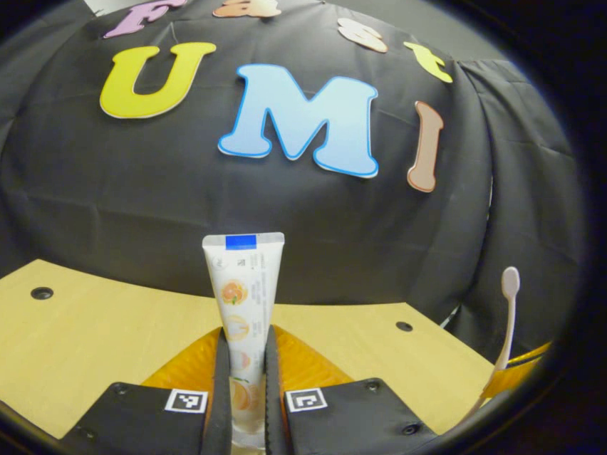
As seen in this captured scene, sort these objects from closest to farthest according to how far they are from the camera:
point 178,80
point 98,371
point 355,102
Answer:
point 98,371
point 178,80
point 355,102

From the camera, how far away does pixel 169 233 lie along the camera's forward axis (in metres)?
0.472

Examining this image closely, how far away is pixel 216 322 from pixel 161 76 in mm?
673

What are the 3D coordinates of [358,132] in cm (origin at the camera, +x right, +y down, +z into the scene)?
(16.0, -28.3, 55.2)

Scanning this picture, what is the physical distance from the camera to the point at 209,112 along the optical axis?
1.416 feet

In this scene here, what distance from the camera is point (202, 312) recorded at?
1.352ft

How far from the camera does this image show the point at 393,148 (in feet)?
1.955

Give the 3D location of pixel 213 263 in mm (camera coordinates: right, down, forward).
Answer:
(-41, 19, 97)

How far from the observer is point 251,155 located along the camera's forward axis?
1.594 feet

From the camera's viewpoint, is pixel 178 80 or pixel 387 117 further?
pixel 387 117

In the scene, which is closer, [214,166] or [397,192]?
[214,166]

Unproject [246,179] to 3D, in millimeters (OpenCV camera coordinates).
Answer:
(-128, -126, 501)

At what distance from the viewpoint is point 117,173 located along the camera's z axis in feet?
1.294

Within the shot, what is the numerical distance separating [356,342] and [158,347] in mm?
395

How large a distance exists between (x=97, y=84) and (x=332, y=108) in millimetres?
648

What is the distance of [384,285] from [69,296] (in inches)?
34.28

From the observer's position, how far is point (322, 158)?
1.779 ft

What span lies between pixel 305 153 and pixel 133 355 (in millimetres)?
584

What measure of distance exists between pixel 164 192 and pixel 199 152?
0.445 feet

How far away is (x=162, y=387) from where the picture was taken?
0.059 meters

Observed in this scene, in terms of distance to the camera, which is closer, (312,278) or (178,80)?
(178,80)

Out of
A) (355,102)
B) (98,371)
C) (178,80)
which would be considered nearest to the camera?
(98,371)

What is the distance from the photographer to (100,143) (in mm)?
356
